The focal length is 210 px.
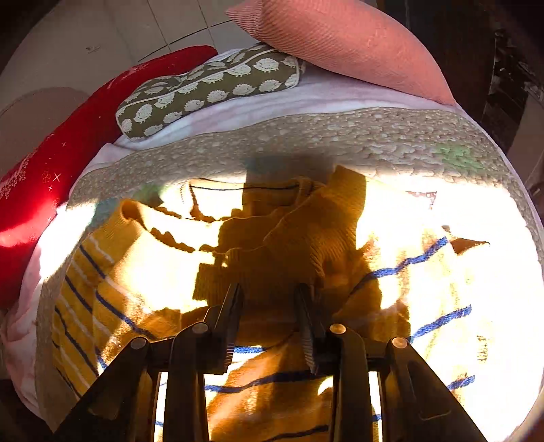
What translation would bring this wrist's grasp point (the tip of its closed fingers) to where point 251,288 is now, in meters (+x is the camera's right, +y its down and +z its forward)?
(-0.012, -0.004, -0.006)

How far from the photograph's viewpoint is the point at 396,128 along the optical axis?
20.6 cm

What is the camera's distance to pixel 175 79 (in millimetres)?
341

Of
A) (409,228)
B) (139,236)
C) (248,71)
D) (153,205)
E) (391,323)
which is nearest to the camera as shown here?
(391,323)

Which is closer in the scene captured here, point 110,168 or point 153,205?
point 153,205

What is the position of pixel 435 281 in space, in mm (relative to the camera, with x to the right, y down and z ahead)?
(108, 31, 101)

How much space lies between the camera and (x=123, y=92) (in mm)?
417

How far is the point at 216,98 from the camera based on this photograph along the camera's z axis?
337mm

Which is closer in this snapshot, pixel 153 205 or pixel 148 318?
pixel 148 318

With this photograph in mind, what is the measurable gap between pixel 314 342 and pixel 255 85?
41.6 cm

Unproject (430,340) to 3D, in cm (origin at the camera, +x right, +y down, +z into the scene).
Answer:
(10.2, 6.7, 8.9)

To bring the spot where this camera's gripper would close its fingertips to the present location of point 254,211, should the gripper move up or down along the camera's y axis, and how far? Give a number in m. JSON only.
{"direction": "up", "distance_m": 0.054}

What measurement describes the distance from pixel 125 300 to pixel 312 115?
0.304m

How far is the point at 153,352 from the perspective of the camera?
0.064 meters

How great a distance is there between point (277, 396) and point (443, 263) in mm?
133

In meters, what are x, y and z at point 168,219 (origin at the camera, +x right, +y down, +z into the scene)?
(-0.088, -0.013, 0.168)

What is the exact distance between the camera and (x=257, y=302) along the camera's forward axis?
4.75 inches

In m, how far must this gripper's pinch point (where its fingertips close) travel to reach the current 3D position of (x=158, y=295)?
0.086

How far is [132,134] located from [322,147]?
0.393 metres

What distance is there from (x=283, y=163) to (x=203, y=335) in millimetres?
181

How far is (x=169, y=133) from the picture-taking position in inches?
12.93

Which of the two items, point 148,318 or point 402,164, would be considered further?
point 402,164

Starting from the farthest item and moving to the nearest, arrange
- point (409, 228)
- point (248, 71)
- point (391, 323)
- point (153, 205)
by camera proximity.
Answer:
point (248, 71) → point (153, 205) → point (409, 228) → point (391, 323)

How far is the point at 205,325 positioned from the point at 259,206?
0.376 feet

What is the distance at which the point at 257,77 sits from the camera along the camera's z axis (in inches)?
12.36

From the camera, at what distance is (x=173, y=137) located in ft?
1.021

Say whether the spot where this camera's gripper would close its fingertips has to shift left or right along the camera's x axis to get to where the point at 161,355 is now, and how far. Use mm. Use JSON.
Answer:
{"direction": "left", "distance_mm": 43}
